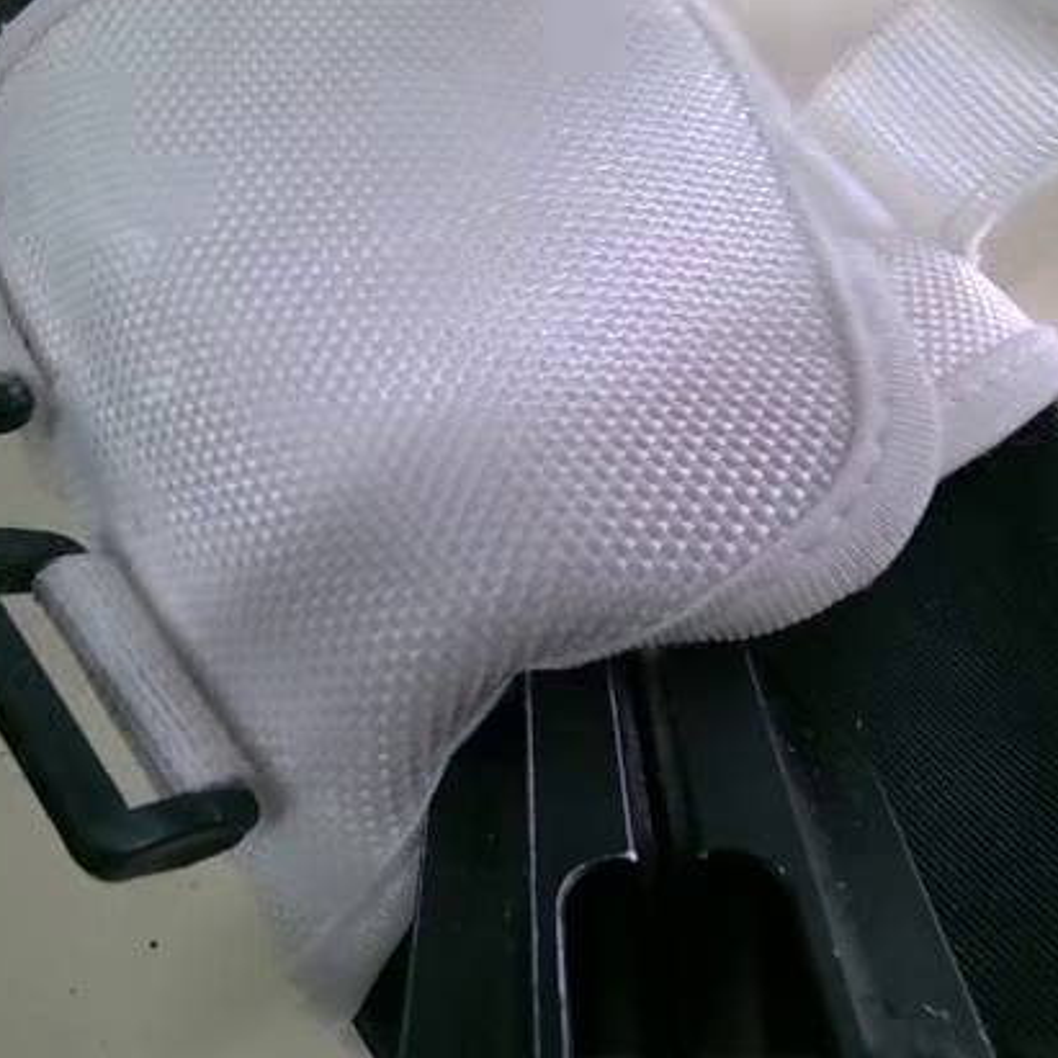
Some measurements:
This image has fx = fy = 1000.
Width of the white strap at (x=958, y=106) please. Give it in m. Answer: 0.023 m
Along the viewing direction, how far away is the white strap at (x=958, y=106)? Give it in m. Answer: 0.094 m
